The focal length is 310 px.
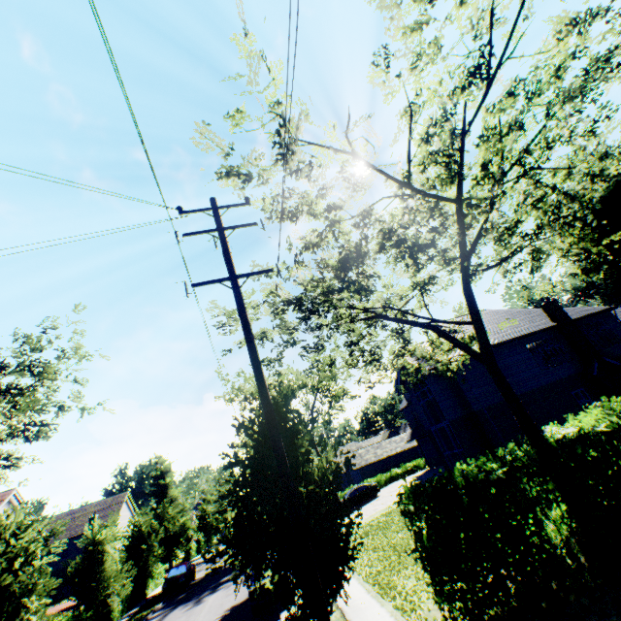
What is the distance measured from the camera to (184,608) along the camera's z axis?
1944 centimetres

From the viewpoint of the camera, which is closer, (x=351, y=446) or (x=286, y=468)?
(x=286, y=468)

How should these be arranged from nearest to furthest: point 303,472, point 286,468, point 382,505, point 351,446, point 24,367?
point 286,468
point 303,472
point 24,367
point 382,505
point 351,446

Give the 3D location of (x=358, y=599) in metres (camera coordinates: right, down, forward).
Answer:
(1.74, 10.43, 11.22)

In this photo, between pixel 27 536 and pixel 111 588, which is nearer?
pixel 27 536

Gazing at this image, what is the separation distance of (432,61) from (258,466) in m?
10.9

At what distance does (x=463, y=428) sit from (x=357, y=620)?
1226 centimetres

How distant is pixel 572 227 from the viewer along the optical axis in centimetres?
5234

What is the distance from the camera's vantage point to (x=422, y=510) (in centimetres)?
743

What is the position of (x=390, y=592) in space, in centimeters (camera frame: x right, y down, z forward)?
(283, 996, 1098)

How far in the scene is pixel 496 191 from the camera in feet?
28.8

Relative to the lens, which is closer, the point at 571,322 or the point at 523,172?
the point at 523,172

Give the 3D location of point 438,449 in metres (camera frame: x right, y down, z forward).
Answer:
(8.90, 9.71, 21.66)

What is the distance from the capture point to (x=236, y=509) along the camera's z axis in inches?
306

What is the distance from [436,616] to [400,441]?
44.1 metres

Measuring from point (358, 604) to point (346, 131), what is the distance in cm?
1494

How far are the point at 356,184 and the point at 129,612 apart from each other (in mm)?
34609

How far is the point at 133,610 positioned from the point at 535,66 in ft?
131

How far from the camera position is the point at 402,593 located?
1062 centimetres

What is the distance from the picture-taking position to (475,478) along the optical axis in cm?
771

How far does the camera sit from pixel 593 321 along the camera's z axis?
76.9 feet

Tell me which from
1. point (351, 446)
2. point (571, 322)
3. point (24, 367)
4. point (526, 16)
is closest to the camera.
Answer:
point (526, 16)

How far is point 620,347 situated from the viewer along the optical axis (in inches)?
886
